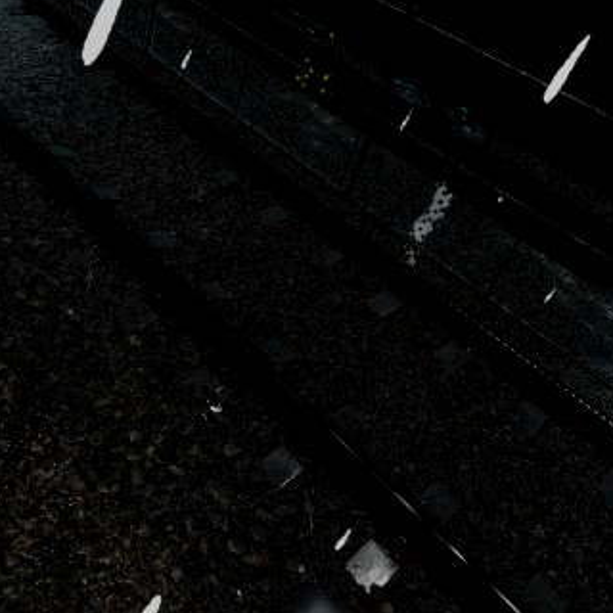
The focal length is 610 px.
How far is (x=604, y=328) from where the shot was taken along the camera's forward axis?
7.34 meters

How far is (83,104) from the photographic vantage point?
22.4 ft

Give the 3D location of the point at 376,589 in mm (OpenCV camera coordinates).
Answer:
(381, 1493, 3278)

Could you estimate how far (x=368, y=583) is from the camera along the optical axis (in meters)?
3.30

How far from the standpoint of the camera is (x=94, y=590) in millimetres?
2929

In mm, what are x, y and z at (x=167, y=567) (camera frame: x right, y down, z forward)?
(-691, 1317, 3166)

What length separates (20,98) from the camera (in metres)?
6.49

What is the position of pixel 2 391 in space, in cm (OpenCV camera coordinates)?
(-177, 49, 369)

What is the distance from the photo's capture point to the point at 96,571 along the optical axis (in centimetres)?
301

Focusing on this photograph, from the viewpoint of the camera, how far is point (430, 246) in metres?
7.70

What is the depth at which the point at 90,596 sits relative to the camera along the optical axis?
114 inches

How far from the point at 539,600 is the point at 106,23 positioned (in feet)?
11.9

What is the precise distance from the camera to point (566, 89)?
25.9 feet
